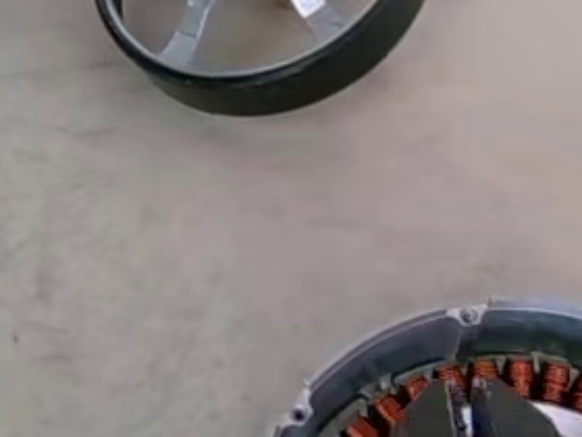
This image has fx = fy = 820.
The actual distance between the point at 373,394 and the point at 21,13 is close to 13cm.
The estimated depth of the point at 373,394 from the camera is 13cm.
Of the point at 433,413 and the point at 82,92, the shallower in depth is the point at 433,413.
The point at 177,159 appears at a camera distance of 18cm.
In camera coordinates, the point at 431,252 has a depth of 16cm.
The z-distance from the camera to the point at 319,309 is 15cm.
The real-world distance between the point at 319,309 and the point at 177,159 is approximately 5cm.
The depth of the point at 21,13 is 20cm.
